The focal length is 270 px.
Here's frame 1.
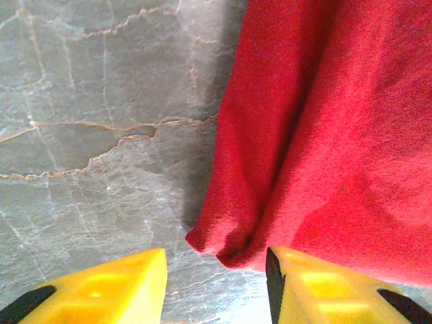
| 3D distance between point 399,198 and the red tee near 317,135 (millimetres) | 57 |
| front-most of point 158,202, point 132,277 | point 132,277 |
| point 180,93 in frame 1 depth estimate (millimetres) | 89 |
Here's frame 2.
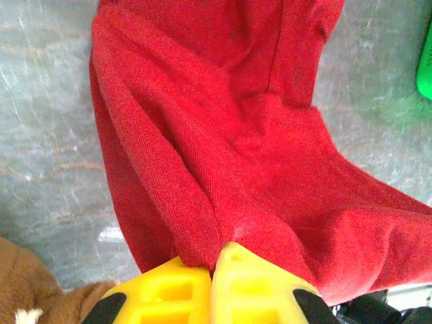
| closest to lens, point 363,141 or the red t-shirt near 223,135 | red t-shirt near 223,135 |
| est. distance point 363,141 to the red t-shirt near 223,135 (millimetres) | 273 |
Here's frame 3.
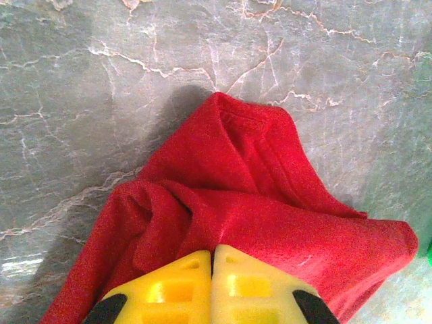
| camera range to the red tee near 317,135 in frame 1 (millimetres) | 86 |
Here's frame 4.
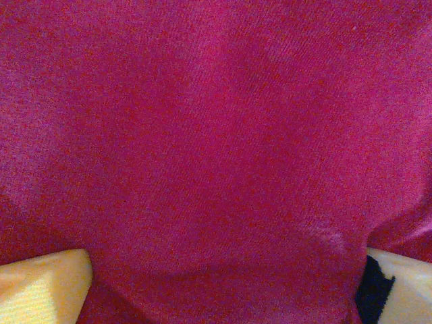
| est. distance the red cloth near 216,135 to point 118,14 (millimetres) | 47 |
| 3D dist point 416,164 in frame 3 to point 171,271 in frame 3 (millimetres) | 295 |
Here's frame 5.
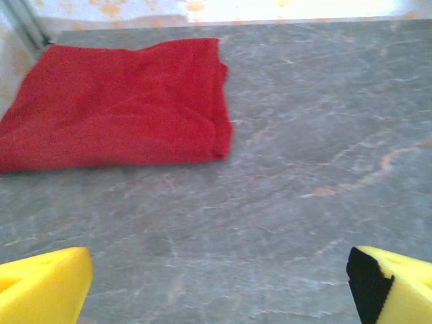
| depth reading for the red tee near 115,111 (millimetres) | 285 |
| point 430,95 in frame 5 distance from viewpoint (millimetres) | 325 |
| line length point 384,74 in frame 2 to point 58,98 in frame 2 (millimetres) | 436 |
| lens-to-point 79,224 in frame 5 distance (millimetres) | 254 |
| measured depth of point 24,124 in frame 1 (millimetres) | 80 |
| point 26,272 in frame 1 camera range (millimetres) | 101 |
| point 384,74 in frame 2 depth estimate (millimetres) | 399 |
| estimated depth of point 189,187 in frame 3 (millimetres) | 123 |
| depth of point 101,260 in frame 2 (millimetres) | 240 |
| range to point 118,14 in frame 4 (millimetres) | 79 |
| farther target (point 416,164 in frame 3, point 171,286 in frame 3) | point 416,164 in frame 3 |
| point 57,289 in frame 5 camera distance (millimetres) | 78 |
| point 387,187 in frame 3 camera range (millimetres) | 253 |
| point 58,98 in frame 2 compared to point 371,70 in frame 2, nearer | point 58,98 in frame 2 |
